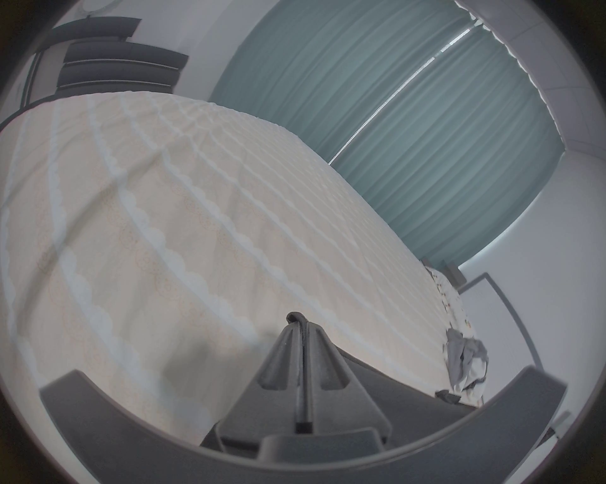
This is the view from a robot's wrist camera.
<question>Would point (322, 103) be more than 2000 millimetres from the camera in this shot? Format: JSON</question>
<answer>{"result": false}</answer>
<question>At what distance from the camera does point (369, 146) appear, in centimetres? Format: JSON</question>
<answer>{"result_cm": 119.2}</answer>
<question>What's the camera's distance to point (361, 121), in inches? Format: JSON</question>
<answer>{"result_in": 43.8}</answer>
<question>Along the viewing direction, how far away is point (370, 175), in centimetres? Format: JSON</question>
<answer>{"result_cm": 129.5}</answer>
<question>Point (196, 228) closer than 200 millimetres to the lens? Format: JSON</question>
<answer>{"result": true}</answer>
